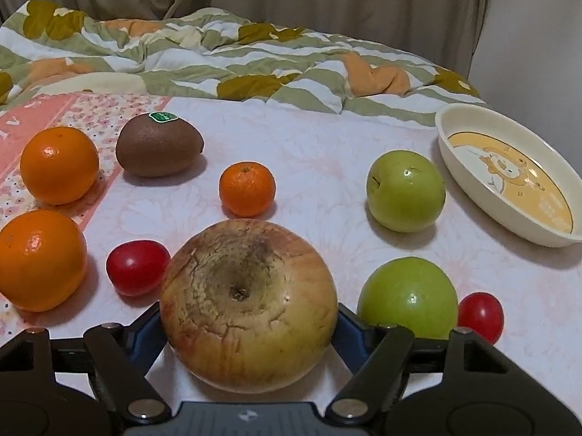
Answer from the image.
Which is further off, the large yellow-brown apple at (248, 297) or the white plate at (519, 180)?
The white plate
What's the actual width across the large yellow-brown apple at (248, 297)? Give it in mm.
Roughly 68 mm
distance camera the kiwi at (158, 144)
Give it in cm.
Roughly 22.6 cm
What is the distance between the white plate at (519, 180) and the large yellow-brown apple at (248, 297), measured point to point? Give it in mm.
Roughly 319 mm
